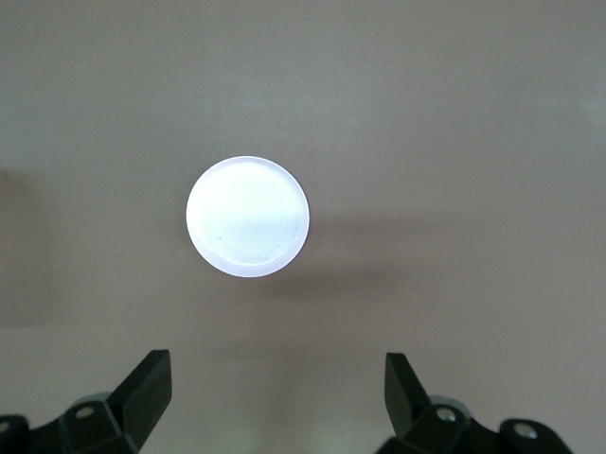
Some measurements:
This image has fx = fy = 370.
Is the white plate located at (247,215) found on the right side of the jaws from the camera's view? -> nope
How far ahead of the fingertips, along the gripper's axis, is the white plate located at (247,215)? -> 40.1 cm
